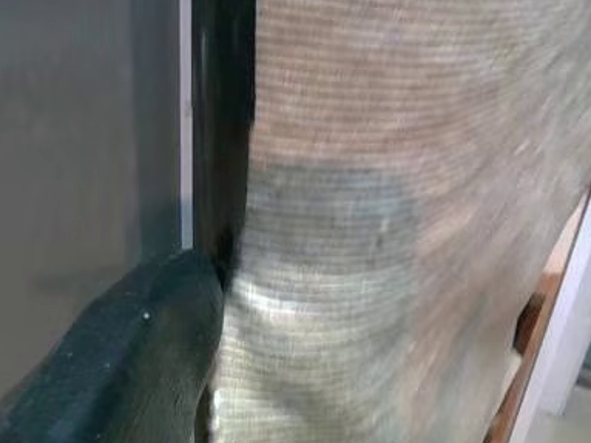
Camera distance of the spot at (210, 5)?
~8.1 cm
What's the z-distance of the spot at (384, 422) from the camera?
~12.7 cm
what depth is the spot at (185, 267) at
~8.9 cm
